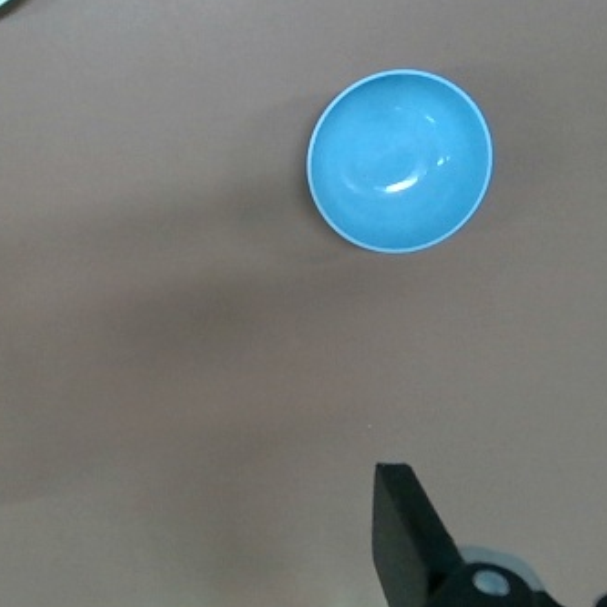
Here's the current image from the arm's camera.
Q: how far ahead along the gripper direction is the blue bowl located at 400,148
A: About 39.3 cm.
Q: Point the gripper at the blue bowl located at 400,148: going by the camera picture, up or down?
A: Up.
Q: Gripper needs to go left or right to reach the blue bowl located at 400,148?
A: Right.
